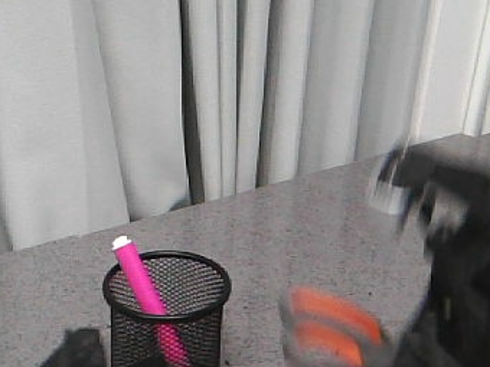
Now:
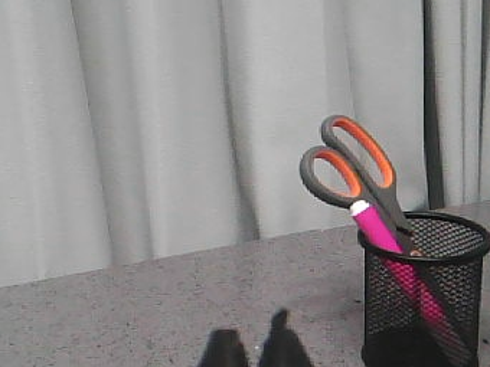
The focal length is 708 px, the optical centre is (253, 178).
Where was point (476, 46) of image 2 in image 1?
[231, 47]
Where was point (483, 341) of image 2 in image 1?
[225, 364]
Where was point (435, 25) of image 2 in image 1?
[192, 25]
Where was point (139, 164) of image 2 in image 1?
out of view
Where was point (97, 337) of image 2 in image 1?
out of view
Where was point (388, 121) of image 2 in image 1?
[147, 120]
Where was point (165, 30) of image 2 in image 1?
out of view
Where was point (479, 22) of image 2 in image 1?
[234, 23]
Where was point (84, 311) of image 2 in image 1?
out of view
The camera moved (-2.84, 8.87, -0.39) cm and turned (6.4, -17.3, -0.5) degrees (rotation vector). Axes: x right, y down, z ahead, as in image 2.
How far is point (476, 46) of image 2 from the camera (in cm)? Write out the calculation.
Same point in image 1: (231, 47)
Lens distortion: small
With the camera's turn undone = (231, 47) rotated by (-6.4, 17.3, 0.5) degrees = (449, 125)
Disparity in y = 125 - 46 = 79 px
Pixels from centre = 125 - 178 = -53 px
Depth = (focal length * move down - pixels from centre * move ahead) / disparity = (708 * 8.87 - (-53) * (-0.39)) / 79 = (6279.96 - 20.67) / 79 = 6259.29 / 79 = 79.2 cm
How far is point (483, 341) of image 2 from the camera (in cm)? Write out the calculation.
Same point in image 1: (225, 364)
Lens distortion: small
With the camera's turn undone = (225, 364) rotated by (-6.4, 17.3, 0.5) degrees = (444, 461)
Disparity in y = 461 - 341 = 120 px
Pixels from centre = 461 - 178 = 283 px
Depth = (focal length * move down - pixels from centre * move ahead) / disparity = (708 * 8.87 - 283 * (-0.39)) / 120 = (6279.96 - (-110.37)) / 120 = 6390.33 / 120 = 53.3 cm
